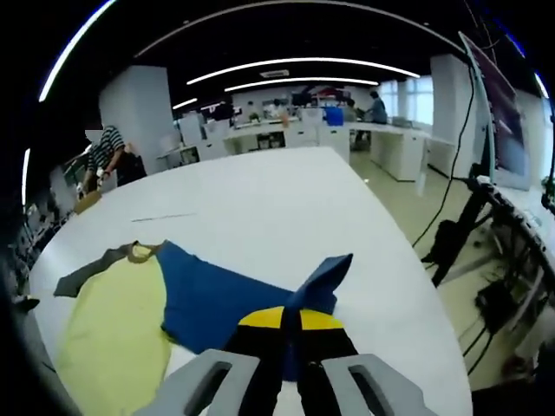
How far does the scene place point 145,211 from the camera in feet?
1.659

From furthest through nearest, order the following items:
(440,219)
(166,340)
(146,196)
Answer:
1. (440,219)
2. (146,196)
3. (166,340)

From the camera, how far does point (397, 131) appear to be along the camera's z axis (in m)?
1.951

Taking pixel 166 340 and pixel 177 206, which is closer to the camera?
pixel 166 340

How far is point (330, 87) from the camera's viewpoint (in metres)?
4.666

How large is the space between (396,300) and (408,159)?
267.9 centimetres

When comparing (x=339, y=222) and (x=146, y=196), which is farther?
(x=146, y=196)

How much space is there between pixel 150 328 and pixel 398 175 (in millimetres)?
2893

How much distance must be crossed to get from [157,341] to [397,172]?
290.7 cm

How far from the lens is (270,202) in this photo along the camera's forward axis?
0.439 meters

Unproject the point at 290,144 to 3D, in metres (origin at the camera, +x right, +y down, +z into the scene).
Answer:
(0.050, -0.959, 2.091)

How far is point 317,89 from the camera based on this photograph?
4.790 metres

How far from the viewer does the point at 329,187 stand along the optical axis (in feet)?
1.569

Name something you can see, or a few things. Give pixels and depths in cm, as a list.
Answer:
- blue sleeve (225,295): 22.9 cm

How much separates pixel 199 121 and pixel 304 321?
264.3 centimetres

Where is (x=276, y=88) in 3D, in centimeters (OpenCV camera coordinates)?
(-35.2, -446.1, 491.3)

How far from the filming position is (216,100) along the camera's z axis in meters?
4.638

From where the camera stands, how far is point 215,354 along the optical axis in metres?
0.056
